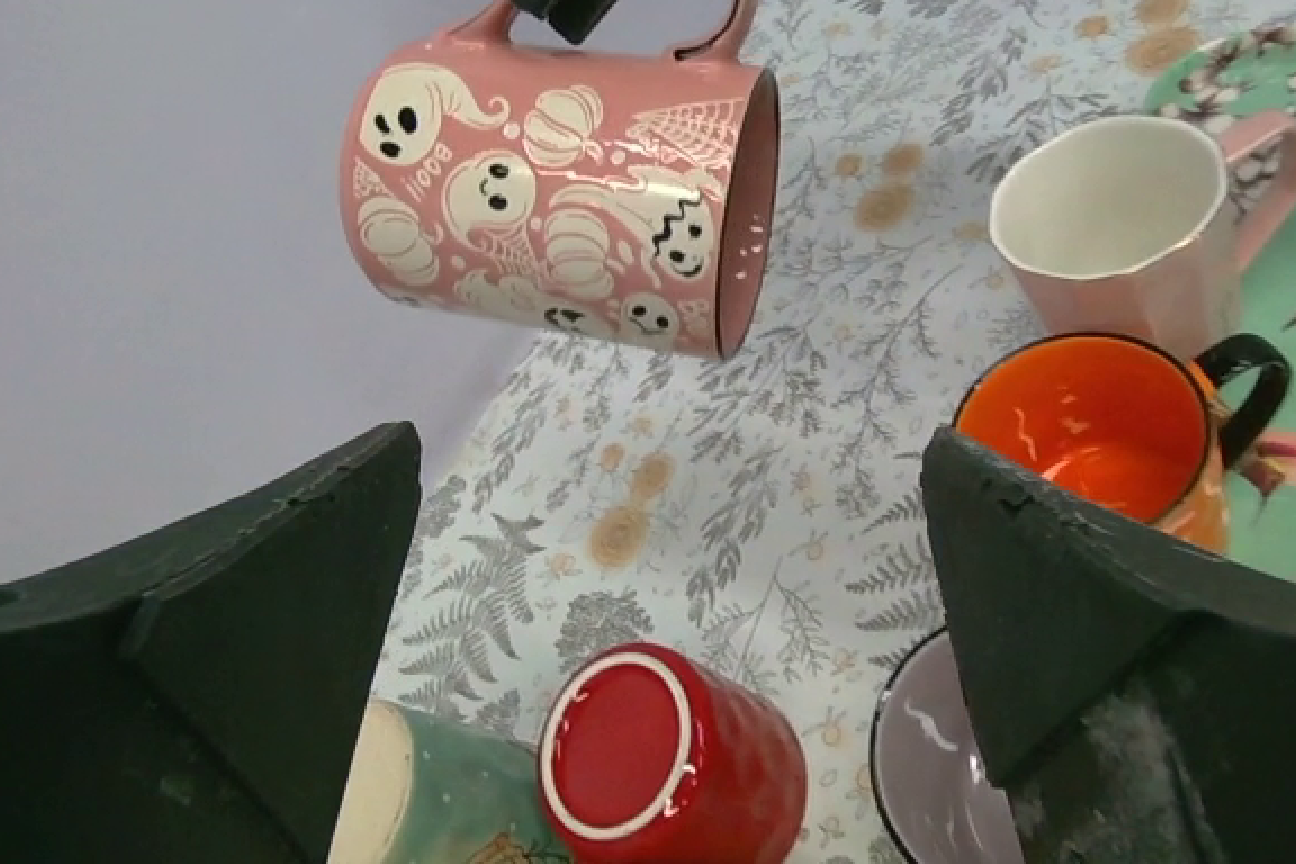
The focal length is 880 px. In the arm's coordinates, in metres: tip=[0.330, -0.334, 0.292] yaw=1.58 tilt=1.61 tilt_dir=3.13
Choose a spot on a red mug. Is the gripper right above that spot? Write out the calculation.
Red mug: at (651, 757)
Going straight down, the gripper lands at: (1050, 829)
Gap right in the image ~ -0.122 m
Gap up in the image ~ 0.022 m
Image right, in the arm's axes = (cos(yaw), sin(yaw)) = (cos(1.58), sin(1.58)) = (-0.009, 1.000)
Image up, in the arm's axes = (-sin(yaw), cos(yaw)) = (-1.000, -0.009)
Move = gap right * image right + gap up * image up = -0.122 * (-0.009, 1.000) + 0.022 * (-1.000, -0.009) = (-0.021, -0.122) m
New position = tip + move = (0.330, -0.334) + (-0.021, -0.122) = (0.309, -0.456) m
Distance to move = sqrt((-0.021)**2 + (-0.122)**2) = 0.124 m
Lined up (within 0.02 m)? 0.124 >= 0.02, so no
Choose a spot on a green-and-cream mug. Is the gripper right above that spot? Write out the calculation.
Green-and-cream mug: at (426, 802)
Going straight down, the gripper lands at: (1050, 829)
Gap right in the image ~ -0.190 m
Gap up in the image ~ 0.004 m
Image right, in the arm's axes = (cos(yaw), sin(yaw)) = (cos(1.58), sin(1.58)) = (-0.009, 1.000)
Image up, in the arm's axes = (-sin(yaw), cos(yaw)) = (-1.000, -0.009)
Move = gap right * image right + gap up * image up = -0.190 * (-0.009, 1.000) + 0.004 * (-1.000, -0.009) = (-0.002, -0.190) m
New position = tip + move = (0.330, -0.334) + (-0.002, -0.190) = (0.328, -0.524) m
Distance to move = sqrt((-0.002)**2 + (-0.190)**2) = 0.190 m
Lined up (within 0.02 m)? 0.190 >= 0.02, so no
